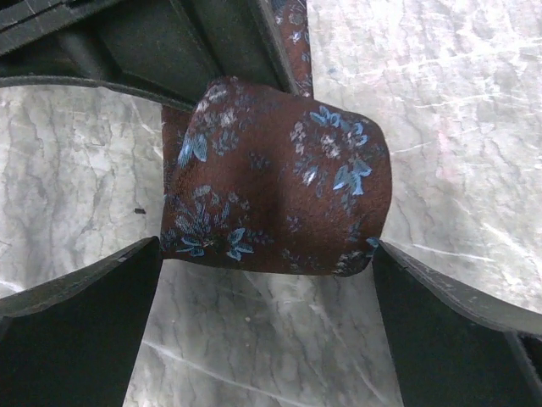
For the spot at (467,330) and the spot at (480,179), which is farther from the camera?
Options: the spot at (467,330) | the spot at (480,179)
the spot at (480,179)
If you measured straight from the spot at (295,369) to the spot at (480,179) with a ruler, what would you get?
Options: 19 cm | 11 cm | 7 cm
11 cm
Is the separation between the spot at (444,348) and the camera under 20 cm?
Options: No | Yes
Yes
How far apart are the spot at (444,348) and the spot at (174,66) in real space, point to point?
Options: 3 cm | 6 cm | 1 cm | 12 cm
12 cm
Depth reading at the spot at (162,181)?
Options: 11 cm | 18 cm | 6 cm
18 cm
